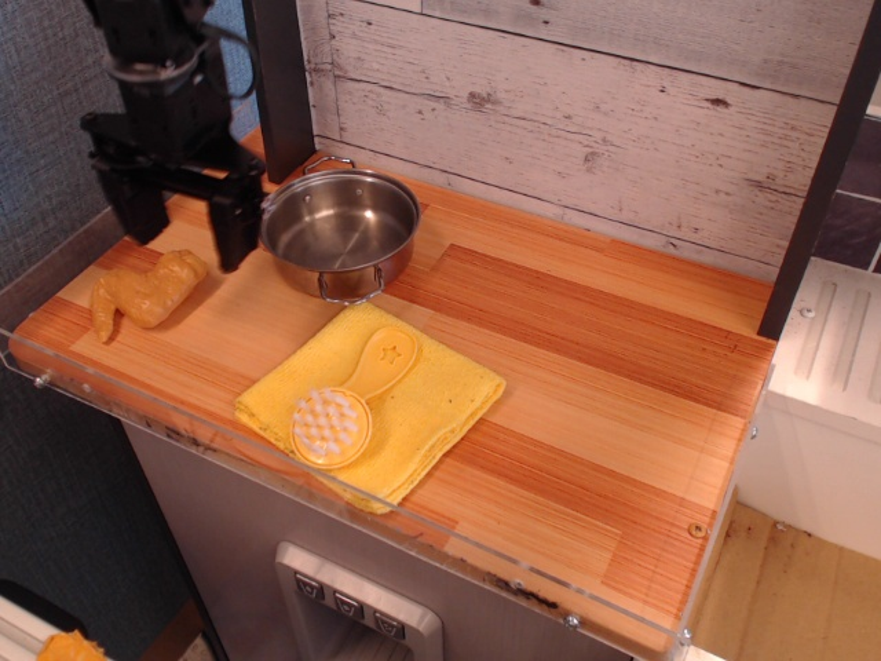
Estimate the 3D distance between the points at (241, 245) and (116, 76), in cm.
9.8
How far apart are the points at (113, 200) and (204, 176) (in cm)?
5.4
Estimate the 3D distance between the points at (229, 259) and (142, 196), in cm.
6.1
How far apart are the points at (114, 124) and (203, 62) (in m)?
0.06
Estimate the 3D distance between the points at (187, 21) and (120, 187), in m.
0.10
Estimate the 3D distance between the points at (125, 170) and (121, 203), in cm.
1.8
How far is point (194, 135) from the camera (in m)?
0.40
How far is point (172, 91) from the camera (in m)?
0.37
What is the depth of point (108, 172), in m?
0.42
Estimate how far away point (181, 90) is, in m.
0.38
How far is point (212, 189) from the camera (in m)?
0.41
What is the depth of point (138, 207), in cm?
44.0
